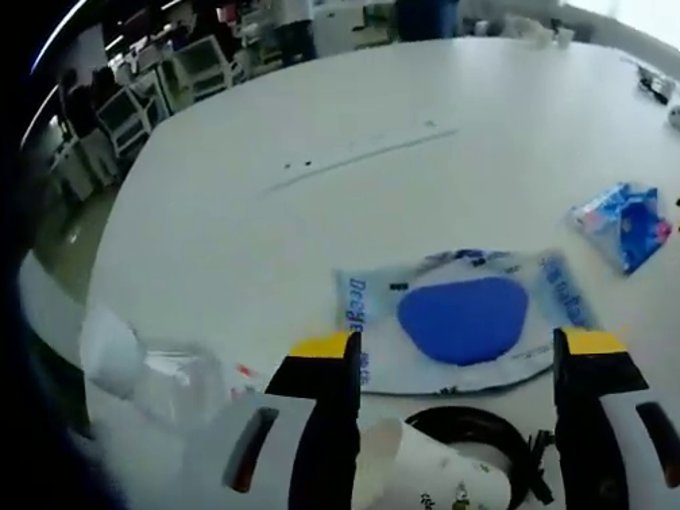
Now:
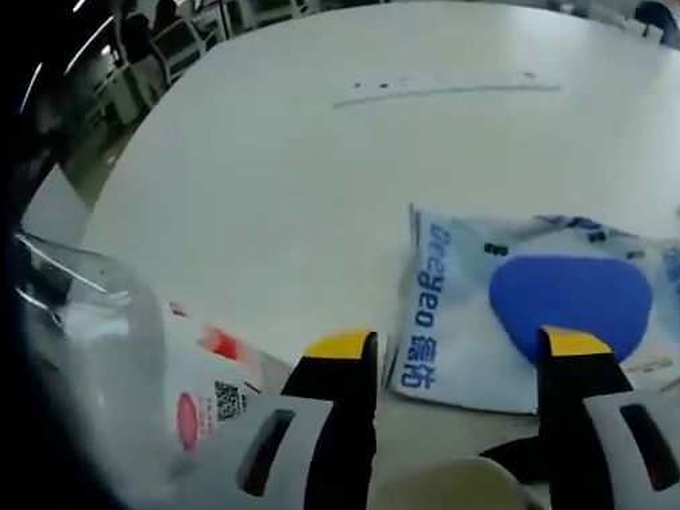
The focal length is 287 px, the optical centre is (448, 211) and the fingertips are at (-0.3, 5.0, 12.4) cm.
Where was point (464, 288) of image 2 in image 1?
[379, 317]
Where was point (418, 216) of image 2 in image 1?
[339, 275]
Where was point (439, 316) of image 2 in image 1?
[365, 337]
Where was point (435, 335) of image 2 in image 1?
[364, 350]
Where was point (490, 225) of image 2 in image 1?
[393, 270]
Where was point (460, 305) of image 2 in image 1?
[378, 329]
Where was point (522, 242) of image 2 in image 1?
[419, 277]
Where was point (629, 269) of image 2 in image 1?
[507, 282]
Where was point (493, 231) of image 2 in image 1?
[396, 273]
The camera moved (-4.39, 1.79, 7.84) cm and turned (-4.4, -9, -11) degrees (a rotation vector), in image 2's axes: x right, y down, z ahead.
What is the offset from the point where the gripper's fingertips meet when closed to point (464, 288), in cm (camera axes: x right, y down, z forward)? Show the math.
In image 1: (379, 317)
Lens distortion: too large to triangulate
Depth ≈ 15.6 cm
Right of the camera = (x − centre x) × depth / focal length = (464 − 448) × 15.6 / 287 = 0.9 cm
Down from the camera = (y − centre y) × depth / focal length = (288 − 211) × 15.6 / 287 = 4.2 cm
From the fingertips = (right, down, depth) − fingertips = (0.9, 4.2, 15.6) − (-0.3, 5.0, 12.4) = (1.2, -0.8, 3.2) cm
If I closed now, would that point be between the fingertips? no
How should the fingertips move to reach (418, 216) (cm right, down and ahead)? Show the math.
In image 1: (339, 275)
Lens distortion: too large to triangulate
Depth ≈ 16.0 cm
Right of the camera = (x − centre x) × depth / focal length = (418 − 448) × 16.0 / 287 = -1.7 cm
Down from the camera = (y − centre y) × depth / focal length = (216 − 211) × 16.0 / 287 = 0.3 cm
From the fingertips = (right, down, depth) − fingertips = (-1.7, 0.3, 16.0) − (-0.3, 5.0, 12.4) = (-1.4, -4.7, 3.6) cm
If I closed now, would that point be between the fingertips? no
